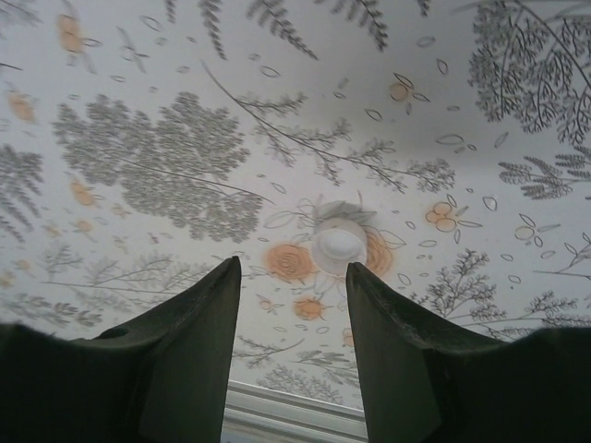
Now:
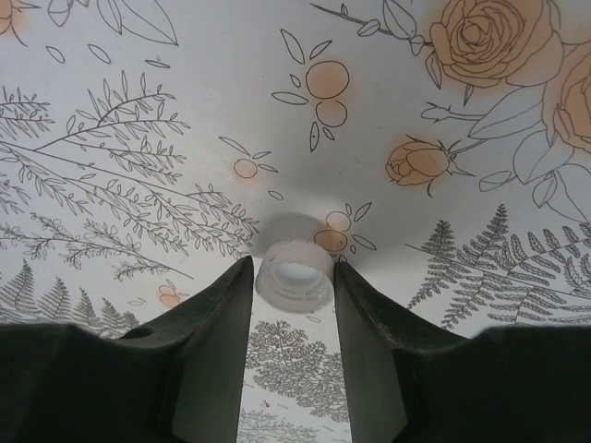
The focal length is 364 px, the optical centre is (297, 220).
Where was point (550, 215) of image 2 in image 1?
out of view
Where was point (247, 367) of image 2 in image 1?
[113, 183]
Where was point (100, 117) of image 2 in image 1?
out of view
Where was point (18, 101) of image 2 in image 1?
out of view
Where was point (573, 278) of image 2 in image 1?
out of view
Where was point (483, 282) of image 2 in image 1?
out of view
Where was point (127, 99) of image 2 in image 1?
out of view
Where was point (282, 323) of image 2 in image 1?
[102, 98]
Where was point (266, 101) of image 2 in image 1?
out of view
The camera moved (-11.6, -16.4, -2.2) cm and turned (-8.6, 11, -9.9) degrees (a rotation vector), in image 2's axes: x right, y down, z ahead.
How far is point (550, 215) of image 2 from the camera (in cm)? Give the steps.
In image 1: out of view, so can't triangulate
Depth: about 11.9 cm
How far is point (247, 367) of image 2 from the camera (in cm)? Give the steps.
In image 1: (113, 183)
Lens distortion: small
Corrected for the turn = (113, 183) rotated by (8.6, -11, 9.9) degrees = (22, 74)
Shift in y = 74 - 367 = -293 px
Pixels from centre = 74 - 220 = -146 px
Depth = (focal length * move down - pixels from centre * move ahead) / shift = (364 * (-16.4) - (-146) * (-2.2)) / (-293) = (-5969.6 - 321.2) / (-293) = -6290.8 / (-293) = 21.5 cm
